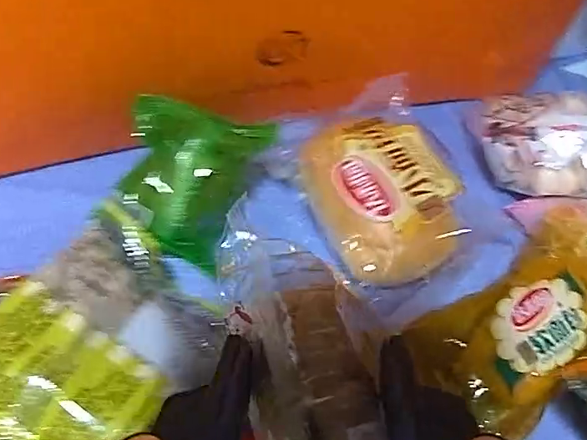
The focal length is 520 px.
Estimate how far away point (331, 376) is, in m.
0.120
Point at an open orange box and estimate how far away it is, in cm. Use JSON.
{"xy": [195, 28], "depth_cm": 17.4}
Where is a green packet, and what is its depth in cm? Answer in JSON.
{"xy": [187, 179], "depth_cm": 18.3}
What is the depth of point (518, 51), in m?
0.258
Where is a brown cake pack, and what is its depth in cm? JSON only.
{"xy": [321, 412], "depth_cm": 11.6}
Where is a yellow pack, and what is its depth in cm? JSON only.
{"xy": [538, 337], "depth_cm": 17.4}
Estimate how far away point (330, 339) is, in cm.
12.6
